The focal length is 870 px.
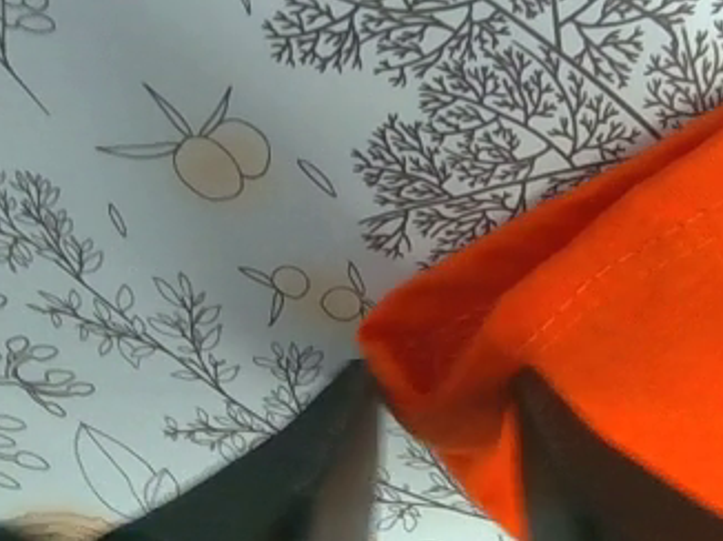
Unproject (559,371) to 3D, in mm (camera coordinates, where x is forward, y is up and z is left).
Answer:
(138, -16, -32)

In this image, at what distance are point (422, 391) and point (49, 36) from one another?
7.6cm

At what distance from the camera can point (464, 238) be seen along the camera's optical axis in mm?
134

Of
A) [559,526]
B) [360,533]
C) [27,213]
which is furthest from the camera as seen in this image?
[27,213]

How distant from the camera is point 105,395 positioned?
0.159 m

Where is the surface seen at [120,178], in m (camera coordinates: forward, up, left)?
(0.134, 0.014, 0.036)

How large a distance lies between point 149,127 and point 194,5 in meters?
0.020

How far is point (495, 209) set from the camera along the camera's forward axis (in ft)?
0.430

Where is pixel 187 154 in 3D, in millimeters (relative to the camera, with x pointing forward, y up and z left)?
(131, 17, 25)

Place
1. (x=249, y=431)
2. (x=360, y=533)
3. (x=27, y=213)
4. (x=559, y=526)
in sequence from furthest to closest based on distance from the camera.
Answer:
1. (x=249, y=431)
2. (x=27, y=213)
3. (x=360, y=533)
4. (x=559, y=526)

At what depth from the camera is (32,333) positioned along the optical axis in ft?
0.502

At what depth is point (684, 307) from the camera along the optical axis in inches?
5.14

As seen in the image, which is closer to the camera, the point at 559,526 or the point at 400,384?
the point at 559,526

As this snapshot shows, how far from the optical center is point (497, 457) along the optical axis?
153mm

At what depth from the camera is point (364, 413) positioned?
0.124 metres

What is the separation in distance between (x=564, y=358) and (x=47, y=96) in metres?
0.086

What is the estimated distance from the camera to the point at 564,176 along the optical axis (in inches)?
5.01

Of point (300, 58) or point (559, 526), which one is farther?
point (300, 58)

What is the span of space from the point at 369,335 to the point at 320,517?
6.2cm

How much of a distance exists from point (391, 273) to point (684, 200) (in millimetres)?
46

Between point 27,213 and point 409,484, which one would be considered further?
point 409,484

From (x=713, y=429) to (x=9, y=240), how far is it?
0.394 feet

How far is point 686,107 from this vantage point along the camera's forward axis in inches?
4.70
